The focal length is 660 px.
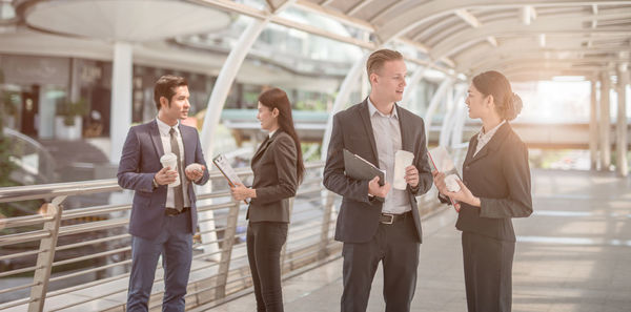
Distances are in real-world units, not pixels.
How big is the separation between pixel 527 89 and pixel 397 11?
42.6 metres

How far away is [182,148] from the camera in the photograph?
3.80 meters

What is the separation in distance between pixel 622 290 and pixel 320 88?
50.7 meters

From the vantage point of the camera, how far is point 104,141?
31.6m

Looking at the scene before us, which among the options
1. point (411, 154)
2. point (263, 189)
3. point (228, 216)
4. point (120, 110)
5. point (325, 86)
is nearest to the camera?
point (411, 154)

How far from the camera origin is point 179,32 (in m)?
27.6

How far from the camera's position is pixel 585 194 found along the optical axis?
50.2 feet

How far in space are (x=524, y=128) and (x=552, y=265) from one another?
3025 centimetres

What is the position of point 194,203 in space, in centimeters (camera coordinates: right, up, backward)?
(-70, -27, -382)

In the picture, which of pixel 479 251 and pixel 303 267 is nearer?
pixel 479 251

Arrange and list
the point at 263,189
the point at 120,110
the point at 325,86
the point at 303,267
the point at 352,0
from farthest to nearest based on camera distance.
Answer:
the point at 325,86, the point at 120,110, the point at 352,0, the point at 303,267, the point at 263,189

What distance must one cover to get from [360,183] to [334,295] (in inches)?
108

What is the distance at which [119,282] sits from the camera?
5336 millimetres

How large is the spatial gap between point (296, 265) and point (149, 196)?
137 inches

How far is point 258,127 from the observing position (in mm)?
36062

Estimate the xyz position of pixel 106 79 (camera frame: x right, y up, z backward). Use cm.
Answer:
(-1164, 428, -3700)

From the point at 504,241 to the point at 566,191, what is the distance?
14.1 meters

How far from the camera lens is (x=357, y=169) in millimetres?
3074

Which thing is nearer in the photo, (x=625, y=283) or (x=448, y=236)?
(x=625, y=283)

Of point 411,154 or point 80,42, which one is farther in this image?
point 80,42

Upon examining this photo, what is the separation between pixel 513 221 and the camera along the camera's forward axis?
1024 centimetres

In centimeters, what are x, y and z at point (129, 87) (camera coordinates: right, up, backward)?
(-834, 307, -2981)

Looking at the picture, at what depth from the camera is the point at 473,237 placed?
3119 millimetres
